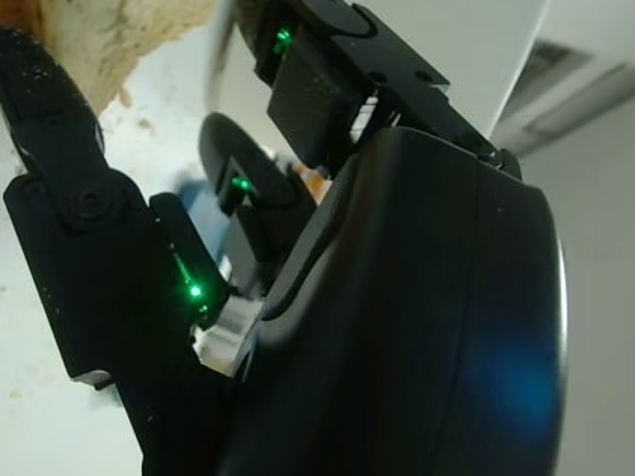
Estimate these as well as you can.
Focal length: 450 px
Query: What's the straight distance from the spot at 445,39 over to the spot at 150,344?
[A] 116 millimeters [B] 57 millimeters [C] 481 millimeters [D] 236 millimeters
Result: D
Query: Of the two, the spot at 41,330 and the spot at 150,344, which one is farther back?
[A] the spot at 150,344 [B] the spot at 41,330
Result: B
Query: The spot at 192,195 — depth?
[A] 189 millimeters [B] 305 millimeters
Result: B
